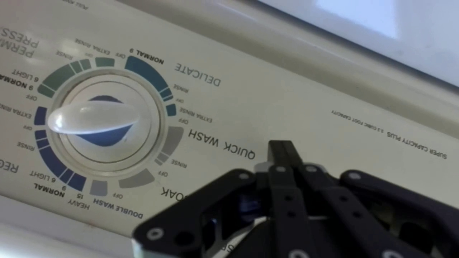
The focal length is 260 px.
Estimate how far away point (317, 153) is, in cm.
18.7
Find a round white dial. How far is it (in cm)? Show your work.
Pixel: (107, 120)
Endpoints: (47, 122), (136, 112)
Apparent size = √((136 − 47)² + (122 − 112)²) = 90 px
Real size ≈ 4.7 cm
Distance = focal length × real size / apparent size = 260 × 4.7 / 90 = 13.6 cm
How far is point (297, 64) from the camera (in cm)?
21.1
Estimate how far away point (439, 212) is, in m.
0.096
